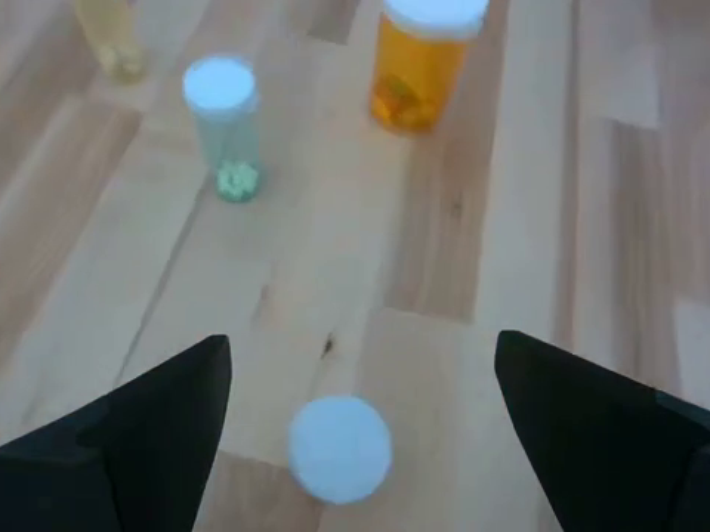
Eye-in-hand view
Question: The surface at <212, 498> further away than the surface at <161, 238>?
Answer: Nope.

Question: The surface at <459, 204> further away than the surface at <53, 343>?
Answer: Yep.

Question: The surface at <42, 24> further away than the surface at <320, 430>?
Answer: Yep.

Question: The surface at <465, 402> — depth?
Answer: Roughly 19.6 centimeters.

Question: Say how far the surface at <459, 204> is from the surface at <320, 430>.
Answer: Roughly 14.7 centimeters.

